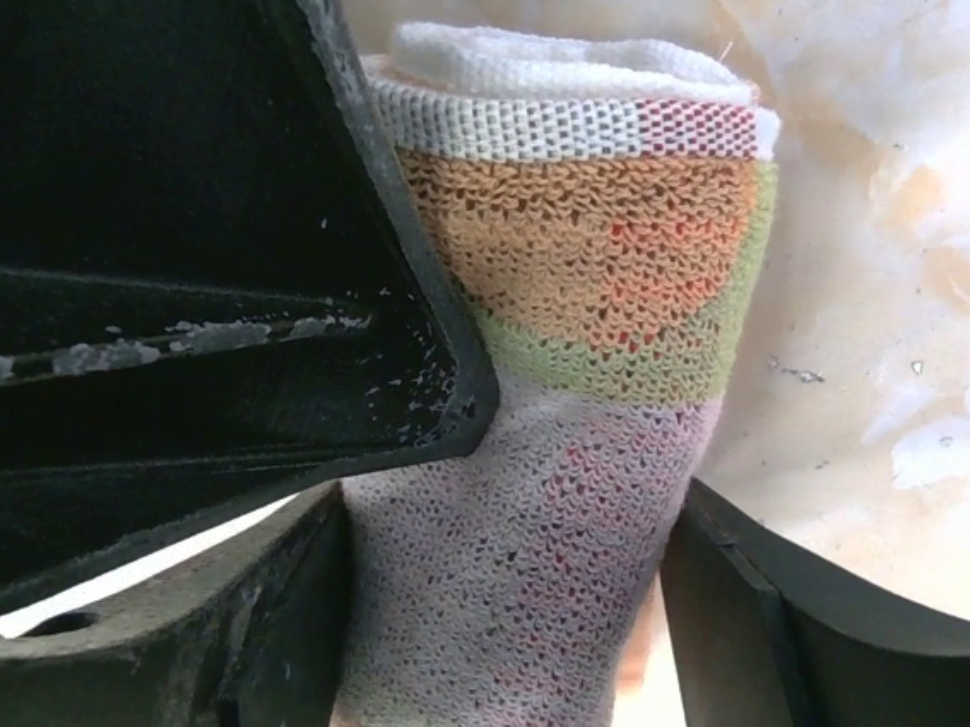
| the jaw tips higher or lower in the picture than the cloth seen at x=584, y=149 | lower |
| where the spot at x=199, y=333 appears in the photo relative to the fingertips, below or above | above |
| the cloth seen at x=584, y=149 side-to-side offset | right: 1.0 centimetres |
